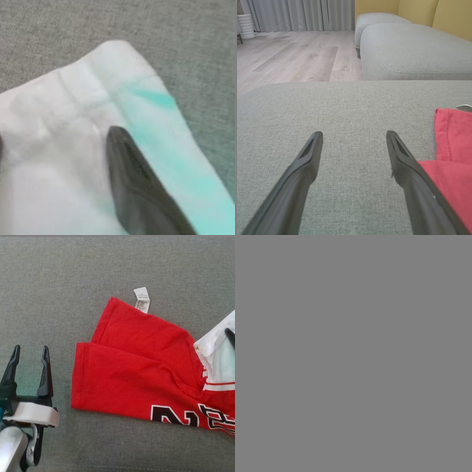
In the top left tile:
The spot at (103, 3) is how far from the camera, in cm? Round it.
13 cm
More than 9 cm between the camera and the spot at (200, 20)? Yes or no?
yes
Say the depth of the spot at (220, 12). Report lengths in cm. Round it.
13 cm
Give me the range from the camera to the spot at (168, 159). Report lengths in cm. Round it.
11 cm
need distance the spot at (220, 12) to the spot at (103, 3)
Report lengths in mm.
44 mm
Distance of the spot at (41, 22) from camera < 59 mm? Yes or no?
no
